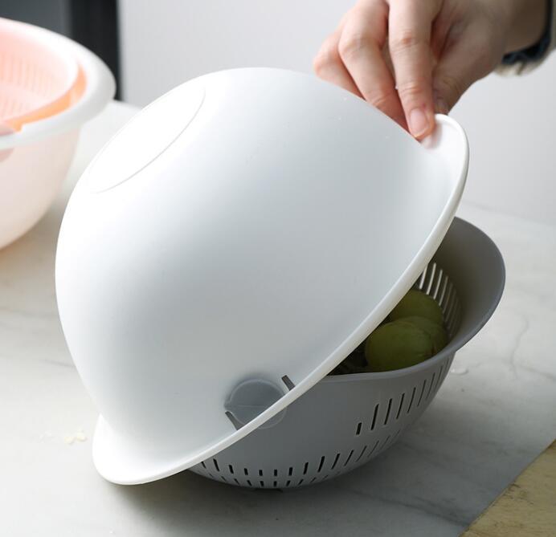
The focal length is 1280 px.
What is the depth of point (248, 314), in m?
0.611
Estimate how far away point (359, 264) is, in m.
0.617
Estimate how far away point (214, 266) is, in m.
0.610
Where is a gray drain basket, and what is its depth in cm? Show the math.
Location: (369, 396)
Edges: (241, 486), (501, 262)
Span in pixels = √((501 - 241)² + (486 - 262)²) = 343 px
Physical span ≈ 18.0 cm
Depth = focal length · physical span / span in pixels = 1280 · 18.0 / 343 = 67.2 cm
